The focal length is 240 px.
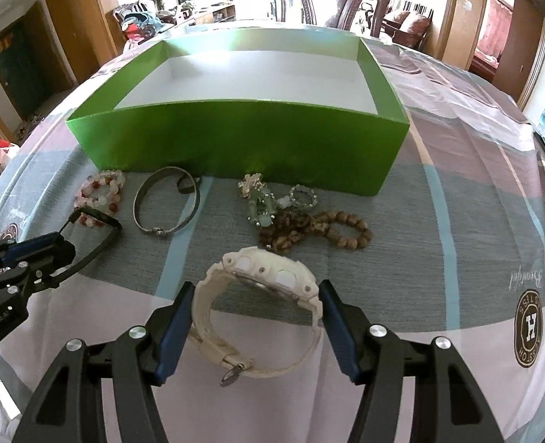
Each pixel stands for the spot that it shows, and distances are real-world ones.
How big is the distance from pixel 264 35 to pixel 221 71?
8.3 cm

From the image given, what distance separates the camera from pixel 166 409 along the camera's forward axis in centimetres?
9.9

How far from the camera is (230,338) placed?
126 millimetres

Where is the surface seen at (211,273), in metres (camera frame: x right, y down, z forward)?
(-0.029, 0.024, 0.108)

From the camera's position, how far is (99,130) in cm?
14.7

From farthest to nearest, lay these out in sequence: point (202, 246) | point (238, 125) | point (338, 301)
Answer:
point (202, 246), point (238, 125), point (338, 301)

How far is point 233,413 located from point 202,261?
0.329 ft

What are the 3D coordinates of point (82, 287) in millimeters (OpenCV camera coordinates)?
(-150, 52, 137)

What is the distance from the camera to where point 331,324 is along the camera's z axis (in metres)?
0.093

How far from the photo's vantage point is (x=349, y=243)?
15.1cm

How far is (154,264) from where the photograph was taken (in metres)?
0.149

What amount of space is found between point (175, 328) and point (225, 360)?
38mm

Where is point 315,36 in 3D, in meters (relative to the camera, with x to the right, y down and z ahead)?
(0.057, -0.229, 0.225)

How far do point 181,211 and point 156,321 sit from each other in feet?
0.352

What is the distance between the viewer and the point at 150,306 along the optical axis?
5.28 inches

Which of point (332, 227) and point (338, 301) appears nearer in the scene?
point (338, 301)

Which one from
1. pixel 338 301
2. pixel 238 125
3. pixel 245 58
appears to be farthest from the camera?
pixel 245 58

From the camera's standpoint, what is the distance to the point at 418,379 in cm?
6.0

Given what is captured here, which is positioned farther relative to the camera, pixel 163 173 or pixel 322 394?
pixel 163 173

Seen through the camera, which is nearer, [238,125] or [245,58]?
[238,125]

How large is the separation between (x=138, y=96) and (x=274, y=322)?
0.961 feet

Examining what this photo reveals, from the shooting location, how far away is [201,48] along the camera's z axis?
252 mm

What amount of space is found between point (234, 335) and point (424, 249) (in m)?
0.148
